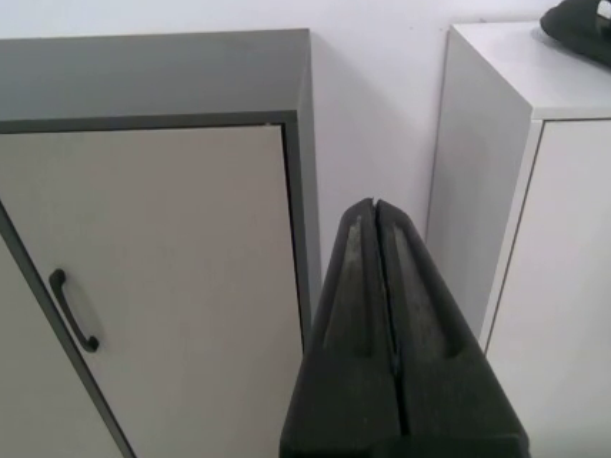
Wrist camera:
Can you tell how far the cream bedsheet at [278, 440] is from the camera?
This image doesn't seem to have a cream bedsheet in it.

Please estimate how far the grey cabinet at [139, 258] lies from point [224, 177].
116 millimeters

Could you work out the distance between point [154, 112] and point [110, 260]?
144 millimeters

